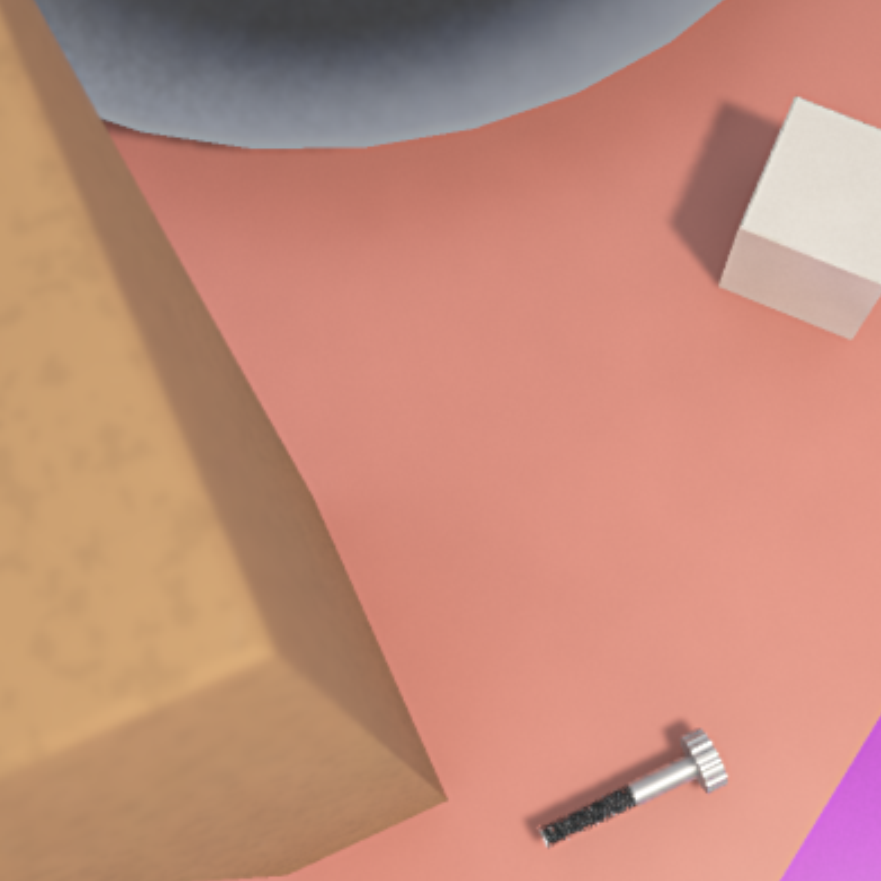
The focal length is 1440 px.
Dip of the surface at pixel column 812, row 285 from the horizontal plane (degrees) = 90
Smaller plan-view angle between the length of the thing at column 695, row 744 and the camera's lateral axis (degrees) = 24
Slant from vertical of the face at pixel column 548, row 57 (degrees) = 67
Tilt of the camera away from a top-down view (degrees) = 17
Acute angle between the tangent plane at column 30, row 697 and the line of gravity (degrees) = 90
